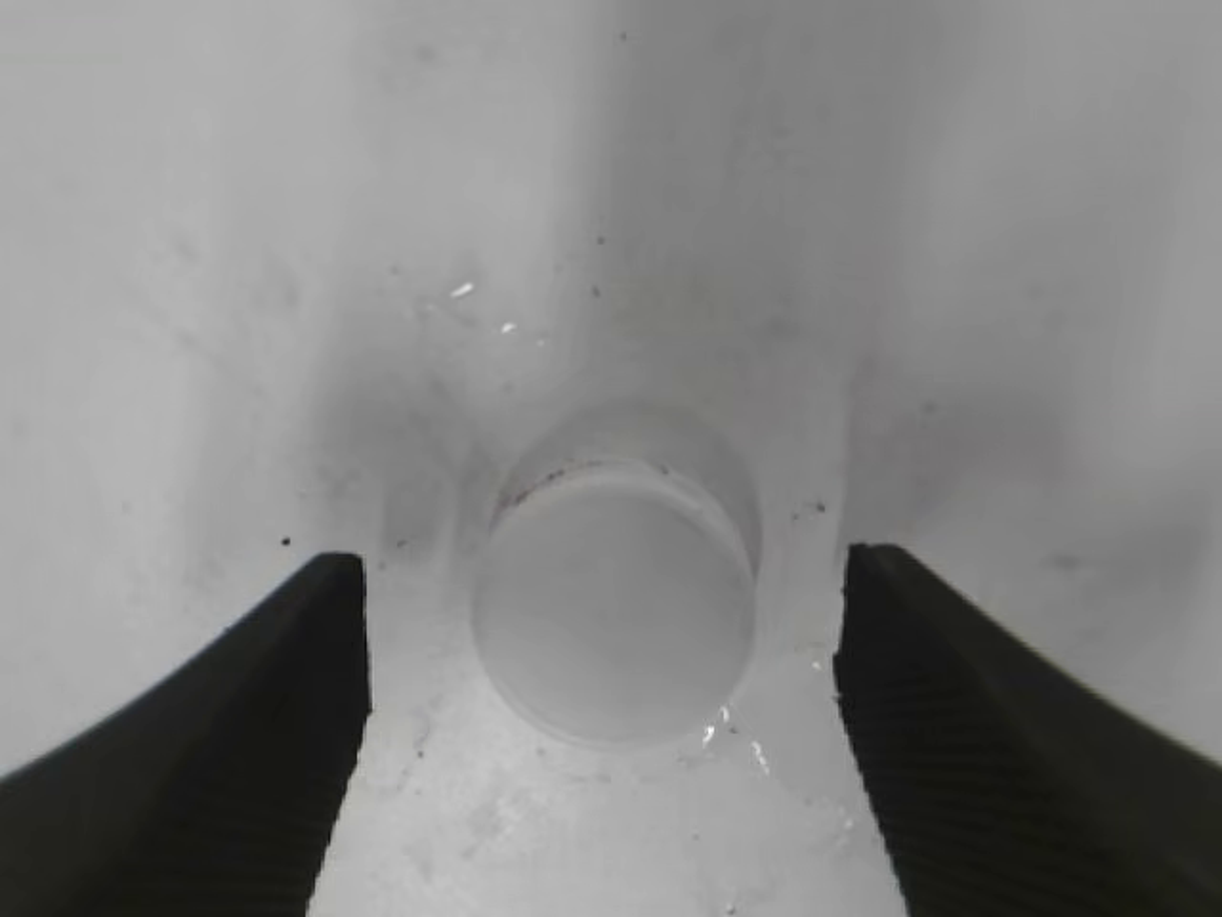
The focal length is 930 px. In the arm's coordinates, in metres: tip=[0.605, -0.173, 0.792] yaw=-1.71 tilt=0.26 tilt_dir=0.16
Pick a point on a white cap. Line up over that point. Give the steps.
White cap: at (611, 602)
Where the gripper would land: (611, 582)
Gap right in the picture ~ 0.000 m
Gap up in the picture ~ -0.003 m
Picture right, in the arm's axes = (cos(yaw), sin(yaw)) = (cos(-1.71), sin(-1.71)) = (-0.139, -0.990)
Picture up, in the arm's axes = (-sin(yaw), cos(yaw)) = (0.990, -0.139)
Move = gap right * picture right + gap up * picture up = 0.000 * (-0.139, -0.990) + (-0.003) * (0.990, -0.139) = (-0.003, 0.000) m
Goal = tip + move = (0.605, -0.173) + (-0.003, 0.000) = (0.602, -0.173) m
Length of the move = sqrt((-0.003)**2 + 0.000**2) = 0.003 m
Lined up before the move (within 0.02 m)? 0.003 < 0.02, so yes
